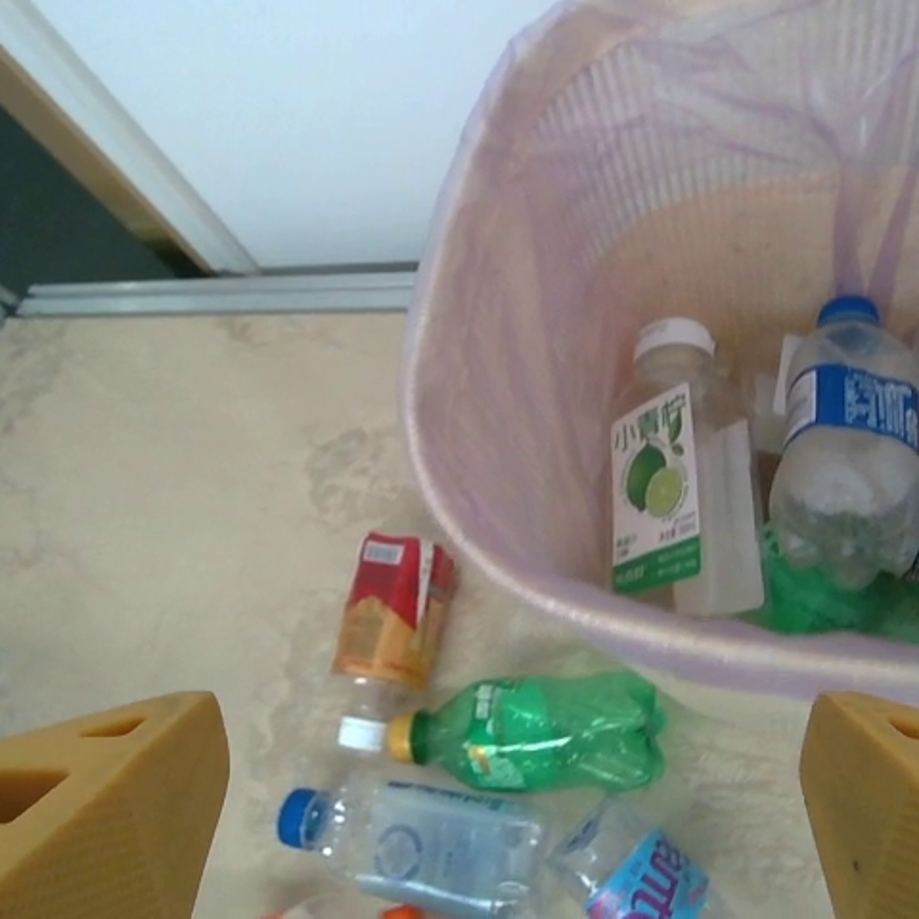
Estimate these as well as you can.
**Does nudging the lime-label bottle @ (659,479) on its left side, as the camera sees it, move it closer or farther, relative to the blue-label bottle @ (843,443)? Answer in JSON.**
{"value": "closer"}

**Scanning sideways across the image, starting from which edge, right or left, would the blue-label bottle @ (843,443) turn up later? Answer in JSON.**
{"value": "left"}

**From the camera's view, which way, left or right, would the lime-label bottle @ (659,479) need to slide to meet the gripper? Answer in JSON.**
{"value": "left"}

